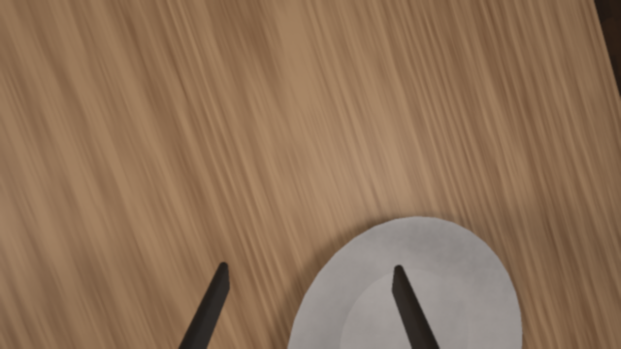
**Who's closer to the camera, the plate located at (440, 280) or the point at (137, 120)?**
the point at (137, 120)

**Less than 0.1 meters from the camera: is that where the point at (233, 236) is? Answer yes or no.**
no

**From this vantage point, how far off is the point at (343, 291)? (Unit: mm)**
257 millimeters

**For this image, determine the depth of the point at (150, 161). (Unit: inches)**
9.1 inches

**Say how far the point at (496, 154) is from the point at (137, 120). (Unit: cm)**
32.8 centimeters

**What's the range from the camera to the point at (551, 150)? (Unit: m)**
0.336 meters

